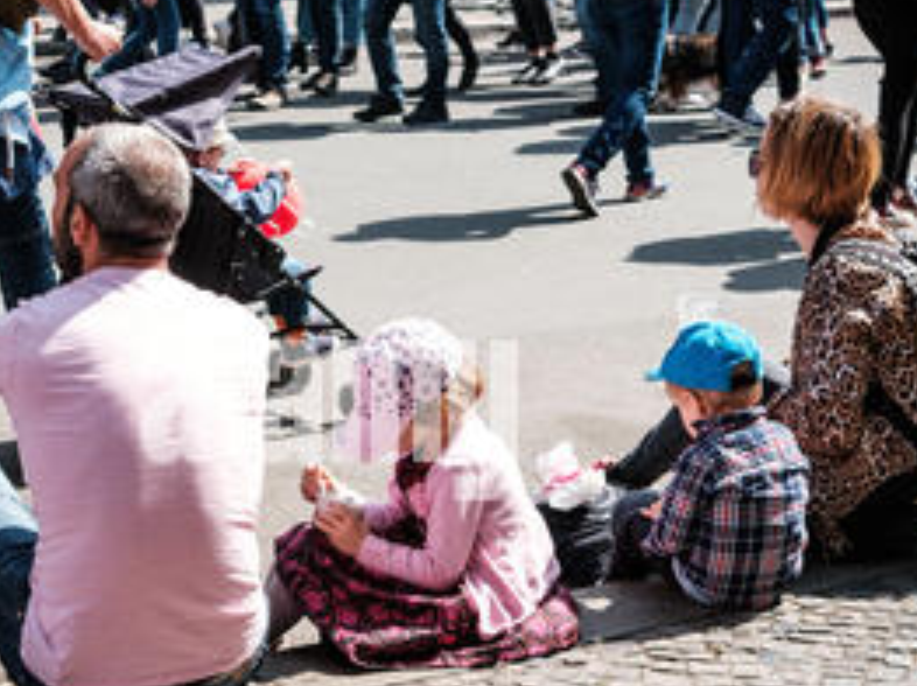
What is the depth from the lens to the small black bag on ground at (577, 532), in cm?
505.5
